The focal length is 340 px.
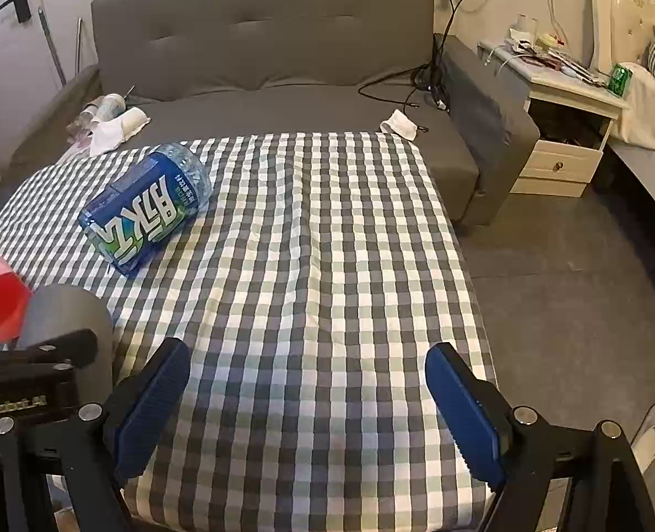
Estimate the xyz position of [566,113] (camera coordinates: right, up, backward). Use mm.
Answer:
(947, 576, -985)

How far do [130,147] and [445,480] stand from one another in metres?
0.97

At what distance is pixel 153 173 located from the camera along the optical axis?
238 millimetres

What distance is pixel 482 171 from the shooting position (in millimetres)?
722

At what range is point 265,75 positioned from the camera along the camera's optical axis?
3.083 ft

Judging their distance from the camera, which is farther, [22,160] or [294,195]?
[22,160]

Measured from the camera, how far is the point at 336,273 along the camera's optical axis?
0.26 meters

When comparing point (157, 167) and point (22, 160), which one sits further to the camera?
point (22, 160)

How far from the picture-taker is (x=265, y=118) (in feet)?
2.69

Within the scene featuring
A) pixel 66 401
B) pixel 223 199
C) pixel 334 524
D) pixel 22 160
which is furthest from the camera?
pixel 22 160

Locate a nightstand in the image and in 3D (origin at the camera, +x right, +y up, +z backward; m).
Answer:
(568, 123), at (0.957, 0.539, -0.996)

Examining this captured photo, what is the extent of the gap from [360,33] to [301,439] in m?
1.06

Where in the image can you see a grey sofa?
(265, 45)

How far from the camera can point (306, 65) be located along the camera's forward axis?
3.029ft

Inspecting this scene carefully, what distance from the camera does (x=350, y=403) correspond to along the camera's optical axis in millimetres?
194

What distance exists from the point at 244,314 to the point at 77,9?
1.41 m

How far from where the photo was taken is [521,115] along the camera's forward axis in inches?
23.69

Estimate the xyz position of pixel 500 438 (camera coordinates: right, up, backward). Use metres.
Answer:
(0.041, -0.041, -0.065)

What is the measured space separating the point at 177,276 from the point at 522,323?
2.679 feet
